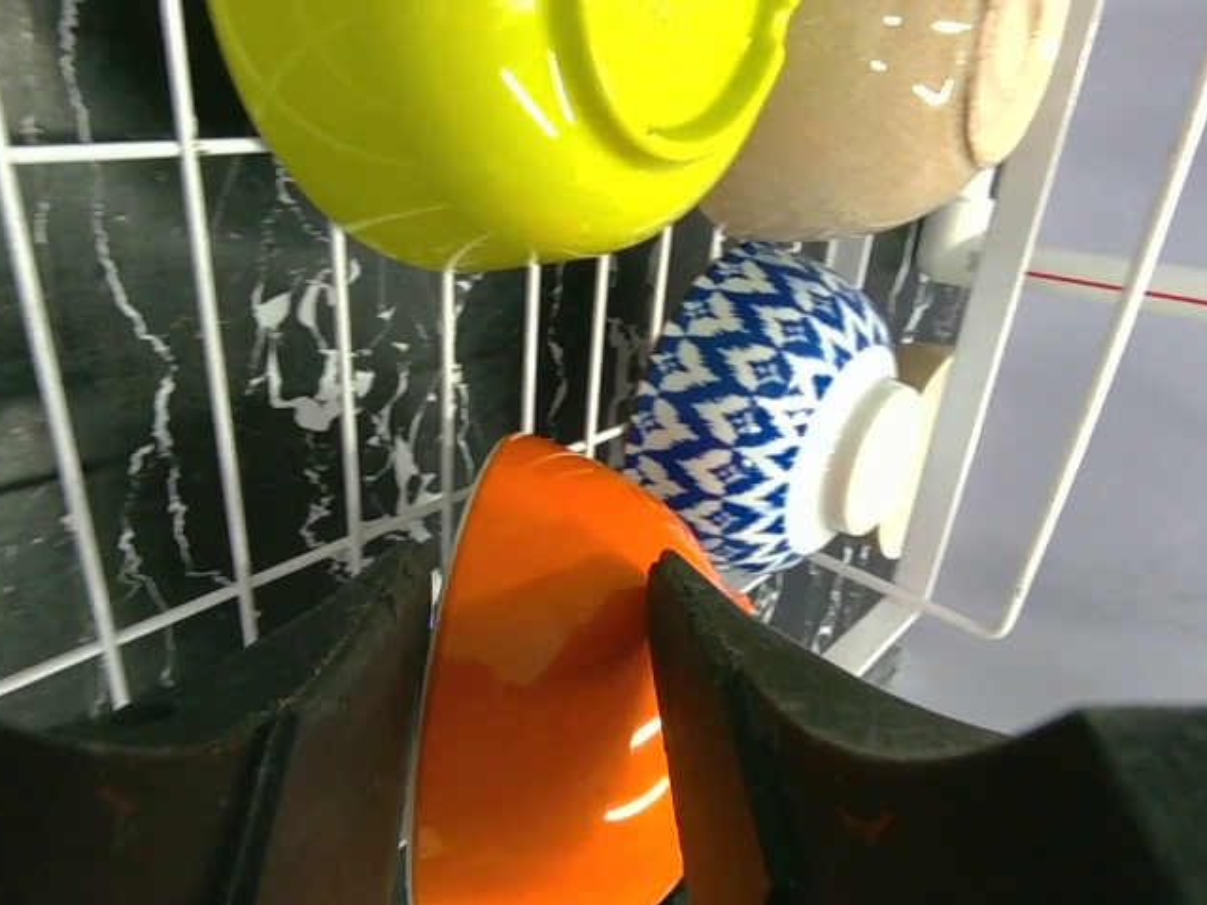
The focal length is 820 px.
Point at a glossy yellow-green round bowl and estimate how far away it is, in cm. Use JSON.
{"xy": [499, 131], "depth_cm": 12.0}
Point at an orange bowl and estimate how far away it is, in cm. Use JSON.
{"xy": [543, 811], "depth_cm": 12.8}
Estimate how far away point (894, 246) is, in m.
0.450
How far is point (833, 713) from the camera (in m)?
0.073
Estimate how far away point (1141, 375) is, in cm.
57.5
